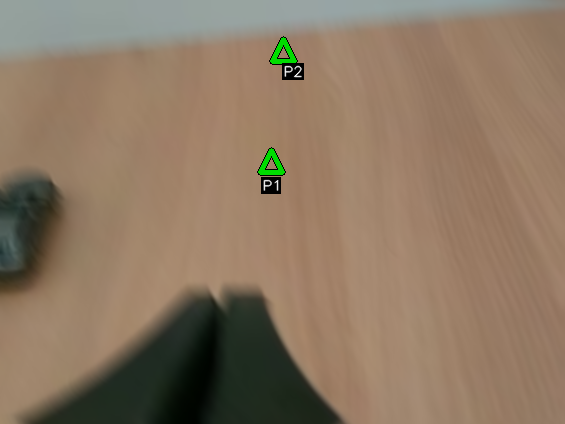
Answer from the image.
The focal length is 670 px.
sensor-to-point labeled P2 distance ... 447 millimetres
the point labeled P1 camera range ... 355 millimetres
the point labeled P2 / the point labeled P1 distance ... 124 millimetres
